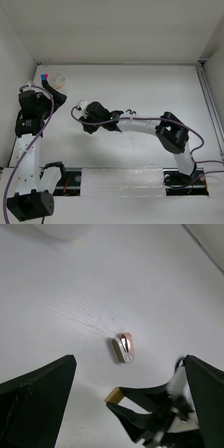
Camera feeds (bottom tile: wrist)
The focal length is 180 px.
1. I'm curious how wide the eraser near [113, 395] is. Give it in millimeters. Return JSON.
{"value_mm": 28}
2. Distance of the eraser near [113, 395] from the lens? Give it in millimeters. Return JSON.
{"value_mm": 322}
